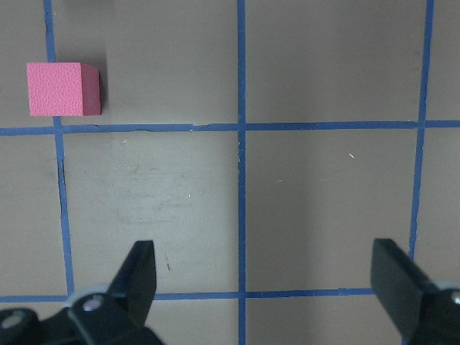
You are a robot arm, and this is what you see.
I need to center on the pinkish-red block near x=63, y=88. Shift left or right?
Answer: left
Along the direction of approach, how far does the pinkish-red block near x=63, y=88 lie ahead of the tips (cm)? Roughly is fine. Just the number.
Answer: 26
